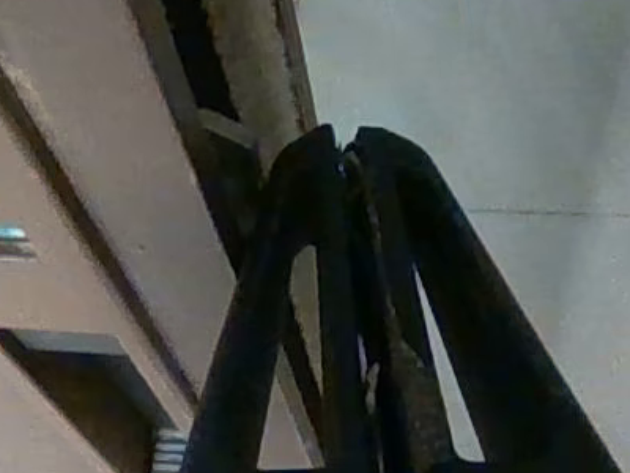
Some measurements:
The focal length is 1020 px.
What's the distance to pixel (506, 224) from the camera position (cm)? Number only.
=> 124.5
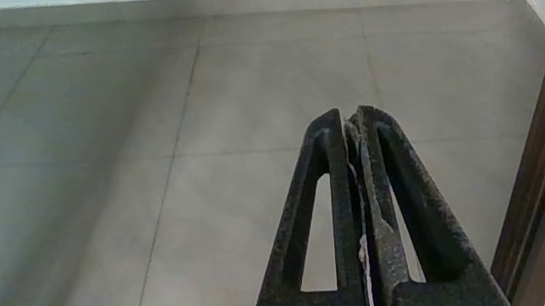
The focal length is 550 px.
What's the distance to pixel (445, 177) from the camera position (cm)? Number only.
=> 122.4
